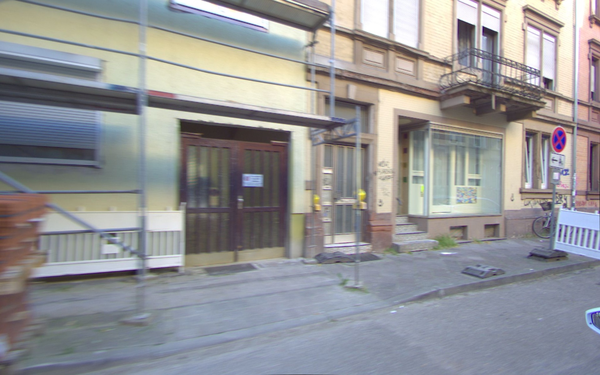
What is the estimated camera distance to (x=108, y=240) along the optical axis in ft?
16.0

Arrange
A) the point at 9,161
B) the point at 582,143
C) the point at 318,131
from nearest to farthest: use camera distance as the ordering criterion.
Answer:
the point at 9,161, the point at 318,131, the point at 582,143

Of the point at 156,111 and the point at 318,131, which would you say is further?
the point at 318,131

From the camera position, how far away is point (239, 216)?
20.1ft

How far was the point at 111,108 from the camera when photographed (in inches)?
183

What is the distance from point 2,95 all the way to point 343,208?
619cm

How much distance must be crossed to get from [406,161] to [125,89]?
7289 mm

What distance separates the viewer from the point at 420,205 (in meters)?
8.96

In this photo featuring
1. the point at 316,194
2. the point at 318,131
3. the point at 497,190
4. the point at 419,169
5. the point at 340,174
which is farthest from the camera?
the point at 497,190

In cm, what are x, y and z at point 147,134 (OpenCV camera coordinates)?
(-259, -89, 517)

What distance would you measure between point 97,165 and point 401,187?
746 cm

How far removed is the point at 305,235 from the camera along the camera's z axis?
6500mm

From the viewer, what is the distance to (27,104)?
439 centimetres

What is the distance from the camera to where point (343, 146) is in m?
7.26

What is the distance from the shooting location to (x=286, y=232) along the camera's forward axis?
6.50 metres

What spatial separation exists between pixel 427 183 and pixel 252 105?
6562mm

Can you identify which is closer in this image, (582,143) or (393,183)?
(393,183)

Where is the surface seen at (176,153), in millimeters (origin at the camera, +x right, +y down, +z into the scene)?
(-2242, -629, 5494)

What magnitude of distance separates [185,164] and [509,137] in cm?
1000

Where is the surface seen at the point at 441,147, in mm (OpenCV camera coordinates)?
(4400, -1271, 9703)

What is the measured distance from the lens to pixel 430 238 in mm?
8055

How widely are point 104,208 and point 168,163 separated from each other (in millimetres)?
1199

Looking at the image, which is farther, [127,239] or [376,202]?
[376,202]
